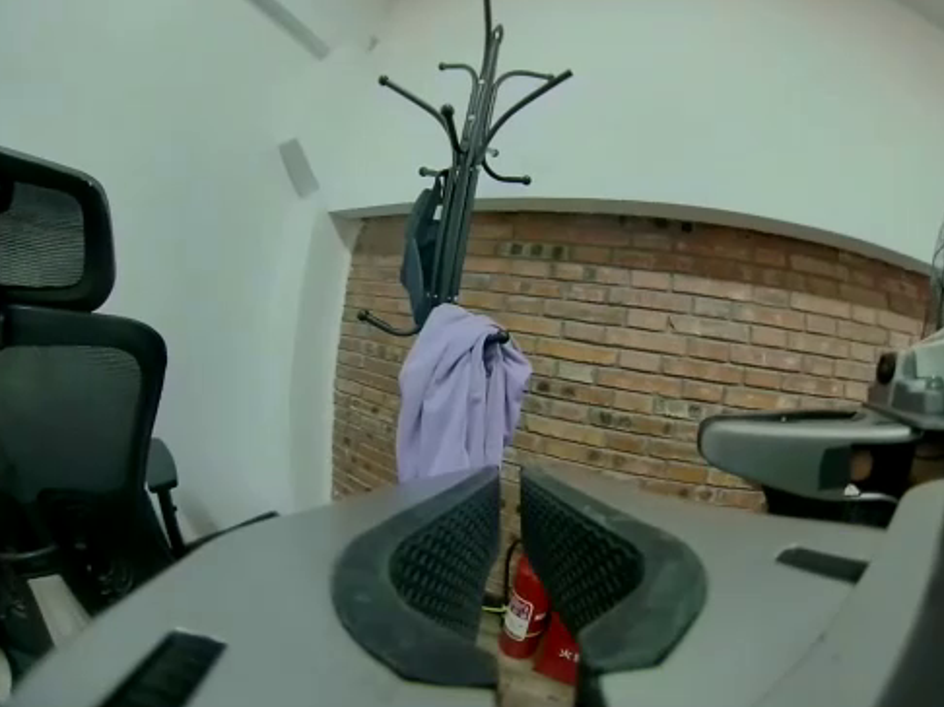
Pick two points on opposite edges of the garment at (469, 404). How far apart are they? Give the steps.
True span: about 18.7 cm
Opposite edges: (401, 385), (517, 417)
Span in the image = sqrt((517 - 401)^2 + (417 - 385)^2) = 120 px
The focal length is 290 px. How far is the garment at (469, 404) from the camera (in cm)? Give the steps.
Depth = focal length * true span / span in the image = 290 * 18.7 / 120 = 45.2 cm
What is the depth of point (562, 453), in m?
0.809
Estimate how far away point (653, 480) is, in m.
0.716
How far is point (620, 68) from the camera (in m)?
0.658
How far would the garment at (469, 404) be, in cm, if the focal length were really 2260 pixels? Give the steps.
Depth = focal length * true span / span in the image = 2260 * 18.7 / 120 = 352.2 cm
